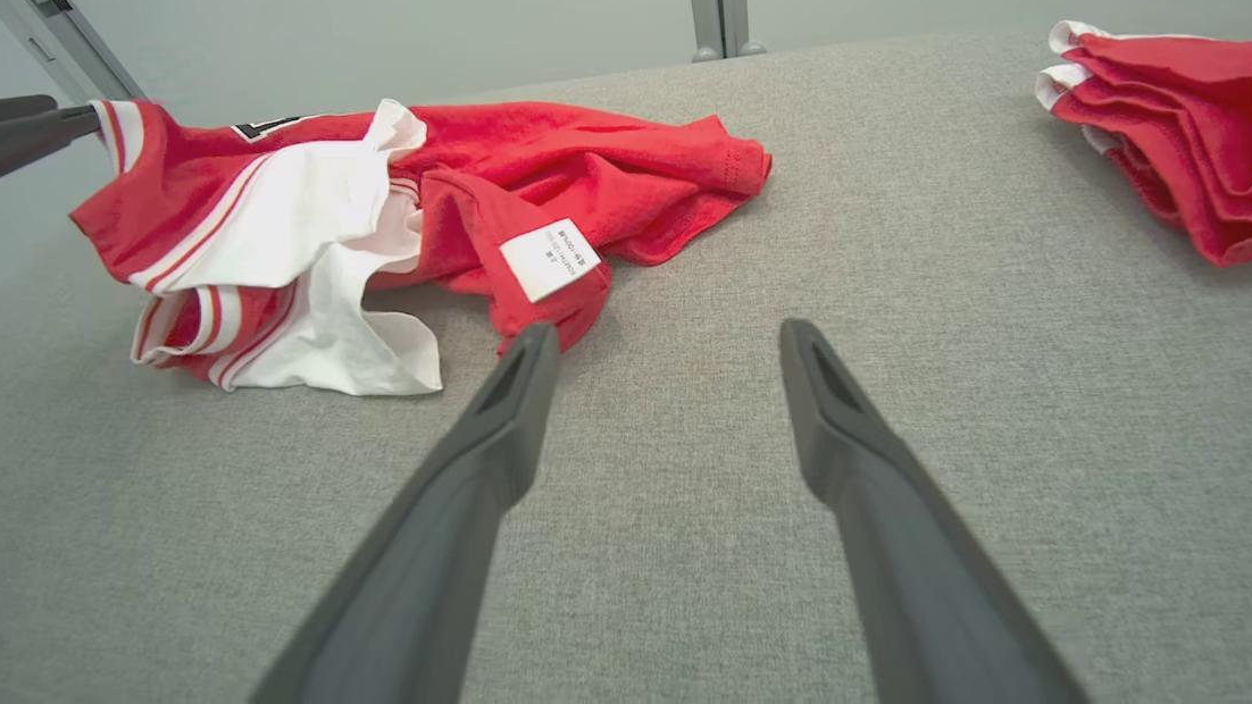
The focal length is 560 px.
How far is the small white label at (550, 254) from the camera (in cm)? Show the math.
Real size ≈ 3.2 cm
Opposite edges: (515, 275), (583, 237)
Size in the image = sqrt((583 - 515)^2 + (275 - 237)^2) = 78 px
Distance from the camera = focal length * real size / size in the image = 560 * 3.2 / 78 = 23.0 cm
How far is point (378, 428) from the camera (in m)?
0.247
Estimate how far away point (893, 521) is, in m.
0.069
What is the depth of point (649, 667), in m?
0.177
